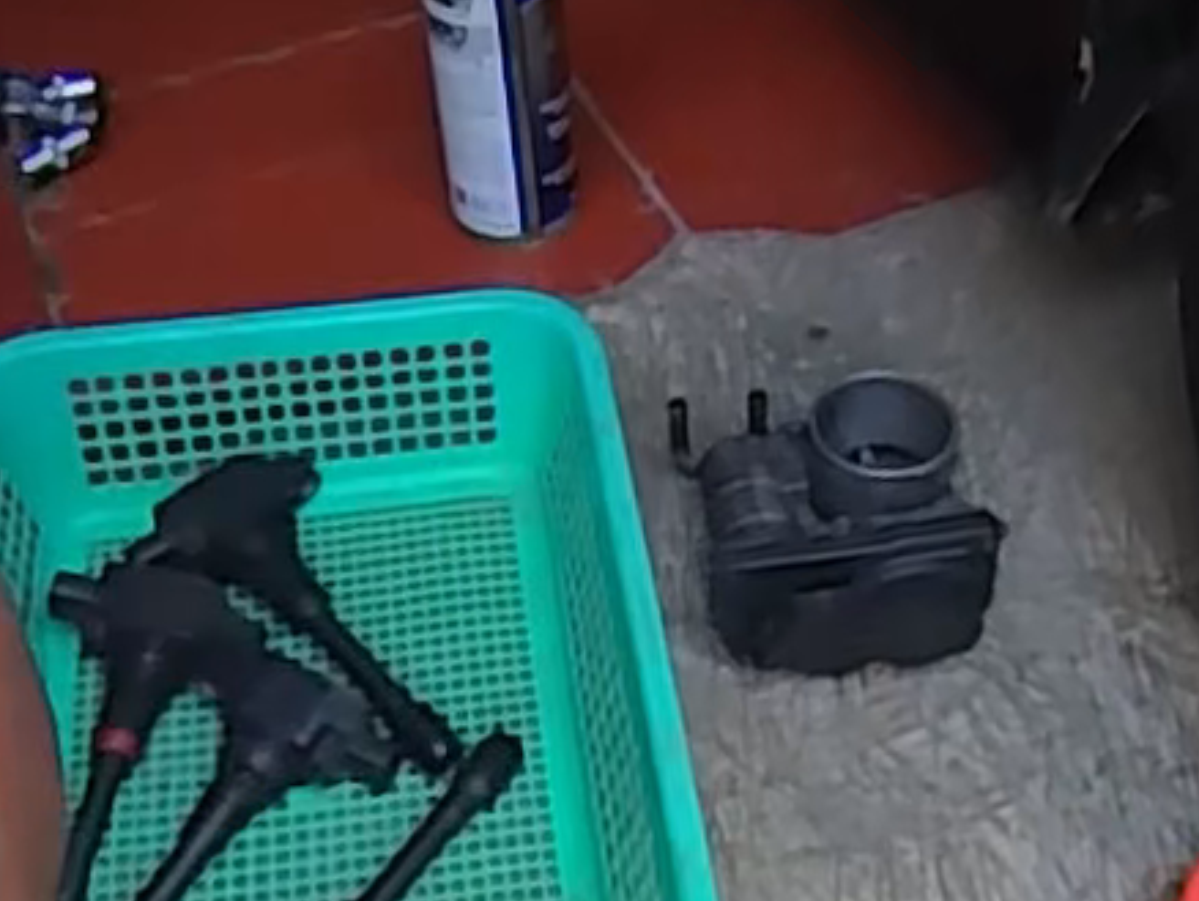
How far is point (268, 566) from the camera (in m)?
0.695
